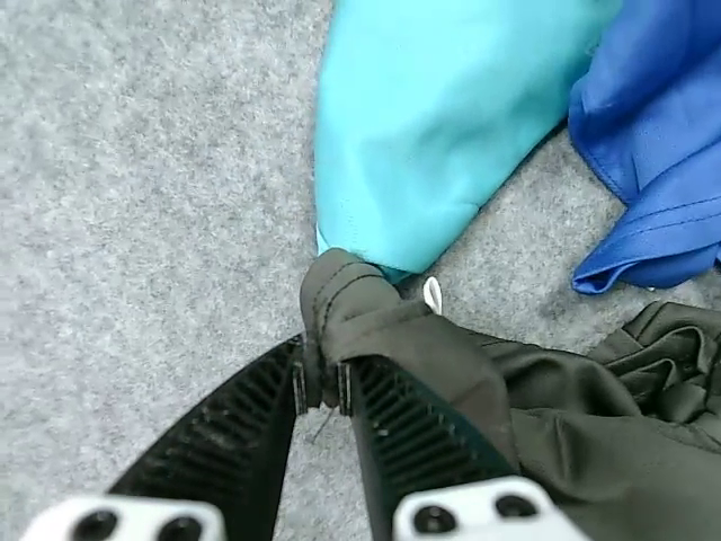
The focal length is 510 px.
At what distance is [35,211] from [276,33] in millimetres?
113

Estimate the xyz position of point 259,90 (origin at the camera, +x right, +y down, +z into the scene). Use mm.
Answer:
(-32, -66, 194)

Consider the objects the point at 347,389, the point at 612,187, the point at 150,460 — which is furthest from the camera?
the point at 612,187

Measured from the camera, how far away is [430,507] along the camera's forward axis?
74mm

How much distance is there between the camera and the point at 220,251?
195 mm

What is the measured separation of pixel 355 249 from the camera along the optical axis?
165 millimetres

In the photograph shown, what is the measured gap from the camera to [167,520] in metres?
0.071

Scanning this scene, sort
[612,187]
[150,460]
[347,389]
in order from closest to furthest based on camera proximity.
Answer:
[150,460] → [347,389] → [612,187]

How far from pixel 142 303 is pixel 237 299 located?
3.6 centimetres

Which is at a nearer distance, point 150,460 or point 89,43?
point 150,460

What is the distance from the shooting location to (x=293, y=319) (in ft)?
0.642

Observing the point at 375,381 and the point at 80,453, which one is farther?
the point at 80,453

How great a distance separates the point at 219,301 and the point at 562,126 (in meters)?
0.145

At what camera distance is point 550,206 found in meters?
0.193

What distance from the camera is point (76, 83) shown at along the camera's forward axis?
19.4 cm

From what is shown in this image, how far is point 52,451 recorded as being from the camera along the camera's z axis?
20.1 centimetres

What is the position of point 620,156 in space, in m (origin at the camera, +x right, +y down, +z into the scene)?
(0.100, -0.040, 0.187)

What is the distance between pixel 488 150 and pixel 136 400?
160 mm

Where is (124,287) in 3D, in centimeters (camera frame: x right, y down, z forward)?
(-8.4, 0.9, 19.6)

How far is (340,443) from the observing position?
0.196 m

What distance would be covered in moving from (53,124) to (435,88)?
143 millimetres

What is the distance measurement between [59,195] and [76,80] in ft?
0.144

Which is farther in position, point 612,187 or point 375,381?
point 612,187
